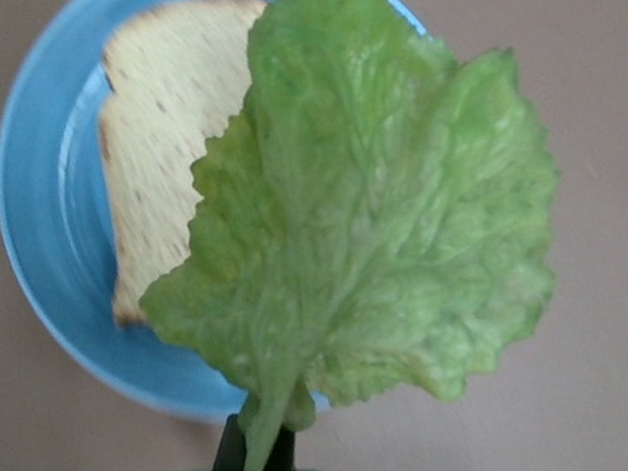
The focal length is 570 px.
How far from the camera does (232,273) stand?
13.4 cm

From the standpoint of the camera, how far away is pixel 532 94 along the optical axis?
269 mm

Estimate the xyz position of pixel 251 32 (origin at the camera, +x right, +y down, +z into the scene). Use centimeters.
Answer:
(-1.5, -4.9, 13.7)

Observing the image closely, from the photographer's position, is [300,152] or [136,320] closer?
[300,152]

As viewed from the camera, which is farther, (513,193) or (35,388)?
(35,388)

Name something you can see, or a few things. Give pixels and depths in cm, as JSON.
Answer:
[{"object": "slice", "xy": [159, 134], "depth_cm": 23.1}, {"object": "leaf", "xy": [370, 229], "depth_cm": 13.1}, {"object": "plate", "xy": [51, 216], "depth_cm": 23.6}]

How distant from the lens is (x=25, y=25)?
10.10 inches

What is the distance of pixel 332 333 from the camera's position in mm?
135

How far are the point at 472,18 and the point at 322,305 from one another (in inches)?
7.68

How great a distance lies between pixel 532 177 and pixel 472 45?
0.490ft

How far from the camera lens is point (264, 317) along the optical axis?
13.3 cm

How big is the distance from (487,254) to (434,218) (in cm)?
1.7

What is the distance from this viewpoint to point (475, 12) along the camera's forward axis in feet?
0.881

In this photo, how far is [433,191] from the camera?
0.134m

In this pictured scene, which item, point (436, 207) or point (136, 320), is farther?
point (136, 320)

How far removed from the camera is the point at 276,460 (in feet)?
0.427

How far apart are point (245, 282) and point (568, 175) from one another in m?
0.196

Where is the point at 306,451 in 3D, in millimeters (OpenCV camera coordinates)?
(-3, 98, 254)
